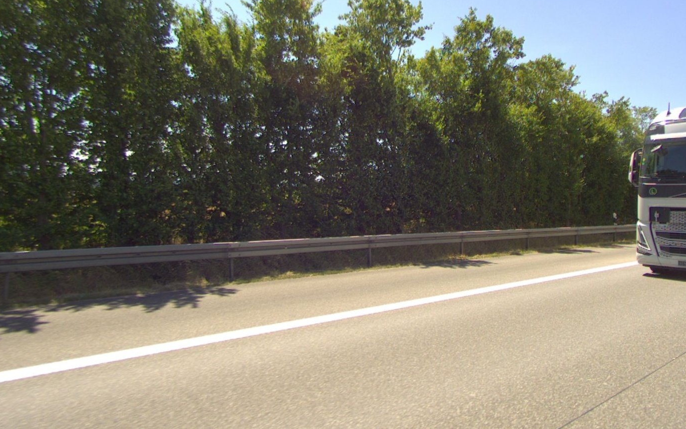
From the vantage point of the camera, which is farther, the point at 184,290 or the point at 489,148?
the point at 489,148

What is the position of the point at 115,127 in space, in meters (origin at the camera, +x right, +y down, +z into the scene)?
(-5.13, -1.89, 11.15)

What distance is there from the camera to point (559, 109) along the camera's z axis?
931 inches

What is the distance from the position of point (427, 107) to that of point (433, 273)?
30.4 feet

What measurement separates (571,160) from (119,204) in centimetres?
2245

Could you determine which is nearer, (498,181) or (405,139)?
(405,139)

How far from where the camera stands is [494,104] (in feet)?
66.5

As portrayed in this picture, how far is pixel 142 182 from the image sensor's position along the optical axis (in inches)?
468

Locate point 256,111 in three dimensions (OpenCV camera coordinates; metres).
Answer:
(-2.38, -2.74, 13.60)

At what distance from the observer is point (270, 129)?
14.4 m

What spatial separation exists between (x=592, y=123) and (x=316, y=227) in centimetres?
1984

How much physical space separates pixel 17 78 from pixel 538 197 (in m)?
20.6

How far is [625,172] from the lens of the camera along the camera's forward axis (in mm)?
29065

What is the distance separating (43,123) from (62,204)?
2.56 meters

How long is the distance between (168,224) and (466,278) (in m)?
7.14

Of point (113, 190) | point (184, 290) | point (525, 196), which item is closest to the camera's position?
point (184, 290)

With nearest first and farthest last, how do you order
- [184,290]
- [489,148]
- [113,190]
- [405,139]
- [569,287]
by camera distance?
1. [184,290]
2. [569,287]
3. [113,190]
4. [405,139]
5. [489,148]

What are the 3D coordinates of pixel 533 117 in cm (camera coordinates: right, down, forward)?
(876, -429, 2273)

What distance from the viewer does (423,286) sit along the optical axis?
30.3ft

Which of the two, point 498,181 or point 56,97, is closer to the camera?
point 56,97

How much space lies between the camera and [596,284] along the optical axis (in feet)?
31.6

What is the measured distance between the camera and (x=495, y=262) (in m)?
13.2

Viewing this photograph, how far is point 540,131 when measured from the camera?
2201 centimetres
